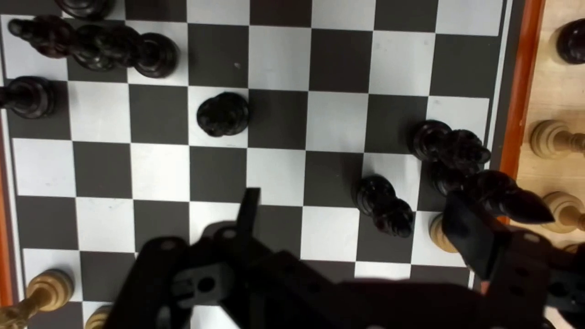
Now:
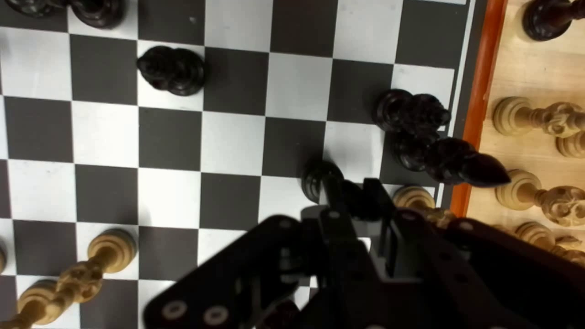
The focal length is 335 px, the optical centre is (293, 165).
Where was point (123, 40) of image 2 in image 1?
[175, 87]
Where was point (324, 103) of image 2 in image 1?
[361, 136]
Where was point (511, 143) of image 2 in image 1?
[550, 166]
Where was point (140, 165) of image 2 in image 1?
[191, 199]
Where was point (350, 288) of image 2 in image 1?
on the gripper
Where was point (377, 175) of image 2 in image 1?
[415, 203]
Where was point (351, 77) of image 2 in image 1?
[387, 111]
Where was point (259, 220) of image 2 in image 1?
[301, 248]
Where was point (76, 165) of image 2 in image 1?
[134, 201]
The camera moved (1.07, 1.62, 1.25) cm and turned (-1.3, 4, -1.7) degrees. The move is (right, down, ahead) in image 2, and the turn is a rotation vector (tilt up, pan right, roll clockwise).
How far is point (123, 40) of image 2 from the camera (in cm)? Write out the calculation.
Match in image 1: (175, 87)
Lens distortion: small
With the camera's turn undone = (175, 87) rotated by (1.3, -4, 1.7) degrees = (150, 73)
Disparity in y = 73 - 40 = 33 px
Pixels from centre = 73 - 165 = -92 px
Depth = (focal length × move down - pixels from centre × move ahead) / disparity = (335 × 1.62 - (-92) × 1.25) / 33 = (542.7 - (-115)) / 33 = 657.7 / 33 = 19.9 cm
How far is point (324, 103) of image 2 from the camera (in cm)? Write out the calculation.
Match in image 1: (361, 136)
Lens distortion: small
With the camera's turn undone = (361, 136) rotated by (1.3, -4, 1.7) degrees = (338, 130)
Disparity in y = 130 - 103 = 27 px
Pixels from centre = 130 - 165 = -35 px
Depth = (focal length × move down - pixels from centre × move ahead) / disparity = (335 × 1.62 - (-35) × 1.25) / 27 = (542.7 - (-43.75)) / 27 = 586.45 / 27 = 21.7 cm
